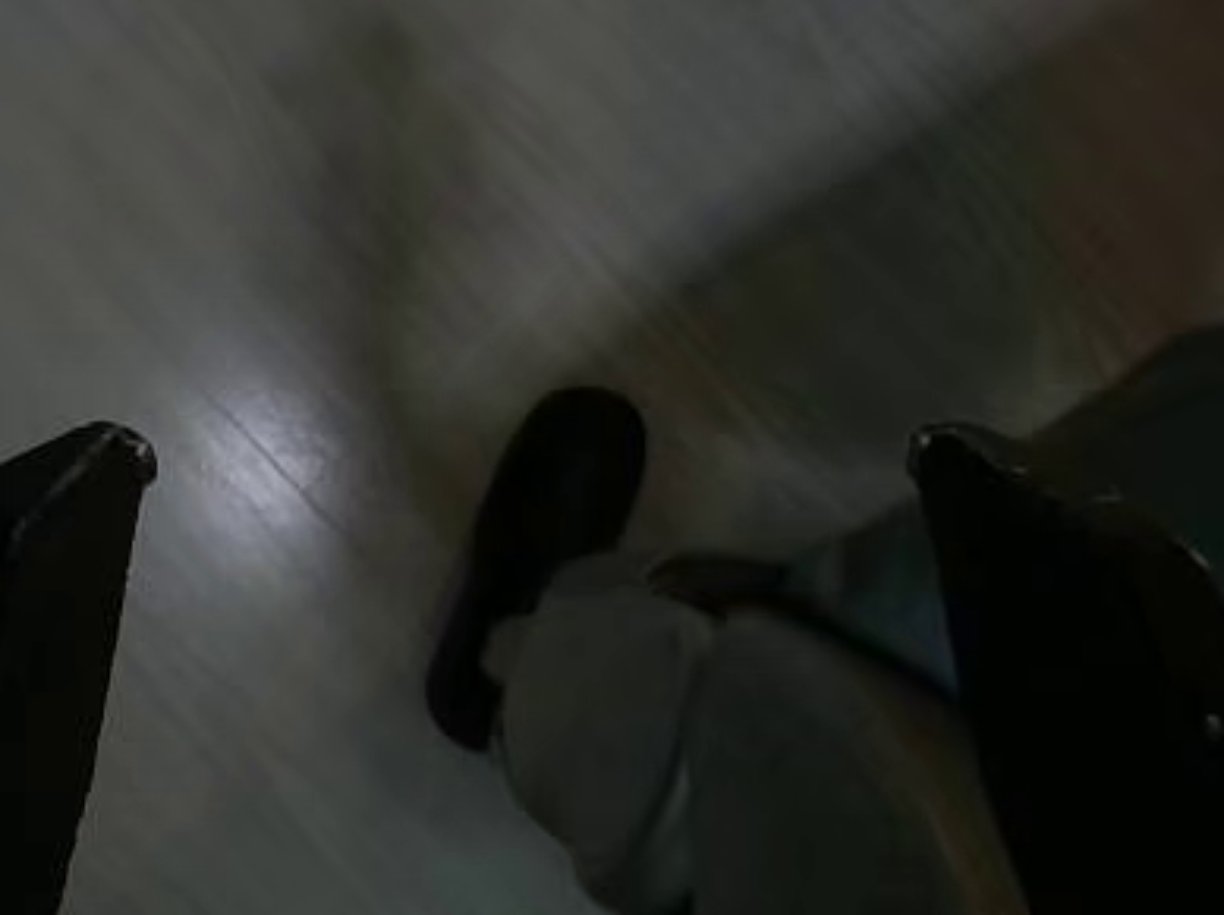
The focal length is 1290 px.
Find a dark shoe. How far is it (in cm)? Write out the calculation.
Location: (571, 466)
Edge pixels: (444, 730), (612, 395)
Apparent size = √((612 − 444)² + (730 − 395)²) = 375 px
Actual size ≈ 17.3 cm
Distance from the camera = focal length × actual size / apparent size = 1290 × 17.3 / 375 = 59.5 cm
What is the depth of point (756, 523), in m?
0.620
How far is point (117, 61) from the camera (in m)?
0.600
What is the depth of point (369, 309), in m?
0.607
